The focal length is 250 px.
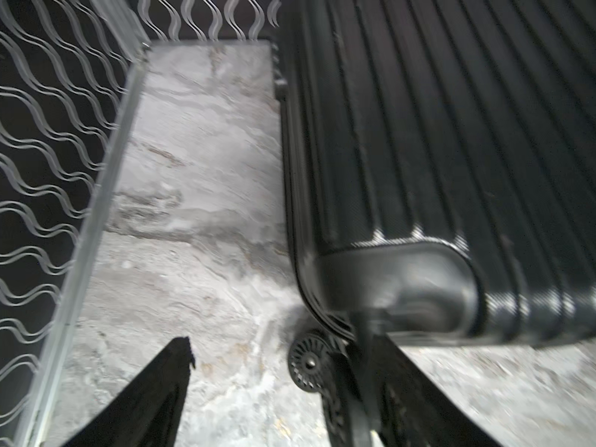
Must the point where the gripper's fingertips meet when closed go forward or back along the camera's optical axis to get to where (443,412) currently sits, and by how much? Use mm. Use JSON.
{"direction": "back", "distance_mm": 39}

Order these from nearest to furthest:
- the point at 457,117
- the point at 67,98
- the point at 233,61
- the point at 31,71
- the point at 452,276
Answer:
1. the point at 452,276
2. the point at 457,117
3. the point at 31,71
4. the point at 67,98
5. the point at 233,61

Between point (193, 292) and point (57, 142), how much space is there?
0.931 ft

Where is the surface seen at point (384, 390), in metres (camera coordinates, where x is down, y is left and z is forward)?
(0.049, -0.027, 0.082)

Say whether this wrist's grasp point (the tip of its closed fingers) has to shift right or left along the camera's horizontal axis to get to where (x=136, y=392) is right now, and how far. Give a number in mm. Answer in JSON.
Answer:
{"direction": "left", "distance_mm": 37}

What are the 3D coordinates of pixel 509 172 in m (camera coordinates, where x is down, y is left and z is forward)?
(-0.026, -0.111, 0.138)

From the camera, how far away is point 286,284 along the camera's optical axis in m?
0.329

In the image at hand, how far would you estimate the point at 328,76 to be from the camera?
15.8cm

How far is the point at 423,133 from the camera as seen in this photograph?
144mm

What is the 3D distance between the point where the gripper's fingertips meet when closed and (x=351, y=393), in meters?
0.055

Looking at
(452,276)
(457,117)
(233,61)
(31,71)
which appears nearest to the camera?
(452,276)

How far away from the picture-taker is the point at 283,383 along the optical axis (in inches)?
11.60

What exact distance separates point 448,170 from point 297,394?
0.896 feet

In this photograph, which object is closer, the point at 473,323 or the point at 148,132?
the point at 473,323

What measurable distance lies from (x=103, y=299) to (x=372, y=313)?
1.139ft

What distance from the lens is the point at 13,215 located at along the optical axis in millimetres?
281

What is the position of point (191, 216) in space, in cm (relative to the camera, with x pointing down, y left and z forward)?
(-1.0, 15.6, 35.4)

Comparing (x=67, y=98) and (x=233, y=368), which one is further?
(x=67, y=98)

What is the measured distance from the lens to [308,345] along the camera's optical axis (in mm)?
273

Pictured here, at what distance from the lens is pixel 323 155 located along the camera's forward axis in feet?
0.473

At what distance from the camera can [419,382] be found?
6.6cm

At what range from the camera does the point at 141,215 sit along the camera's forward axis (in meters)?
0.352

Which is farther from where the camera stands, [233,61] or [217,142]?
[233,61]

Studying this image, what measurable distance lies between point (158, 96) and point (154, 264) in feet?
0.918

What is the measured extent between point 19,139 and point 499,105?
481 mm

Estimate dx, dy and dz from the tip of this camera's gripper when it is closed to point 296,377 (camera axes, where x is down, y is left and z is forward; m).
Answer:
(0.106, -0.003, 0.175)

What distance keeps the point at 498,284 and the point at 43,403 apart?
45.9 cm
